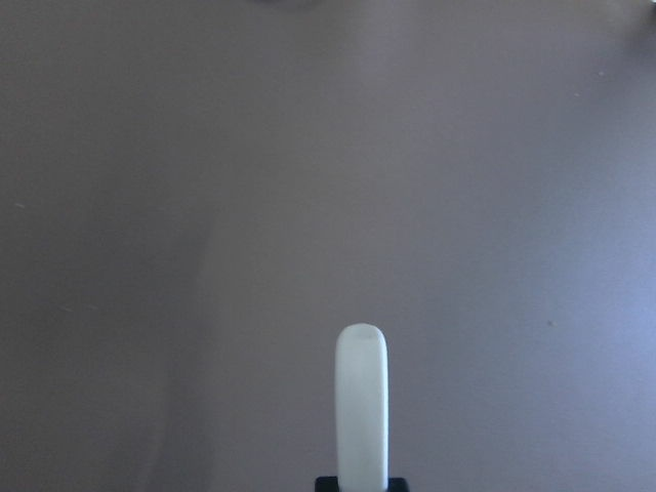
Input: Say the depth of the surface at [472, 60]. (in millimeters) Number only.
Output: 360
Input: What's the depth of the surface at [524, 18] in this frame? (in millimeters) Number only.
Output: 398
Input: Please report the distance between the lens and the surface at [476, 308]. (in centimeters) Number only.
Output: 30.3
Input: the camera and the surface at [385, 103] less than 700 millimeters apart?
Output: yes
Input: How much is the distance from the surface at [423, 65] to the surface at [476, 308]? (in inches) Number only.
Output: 6.9
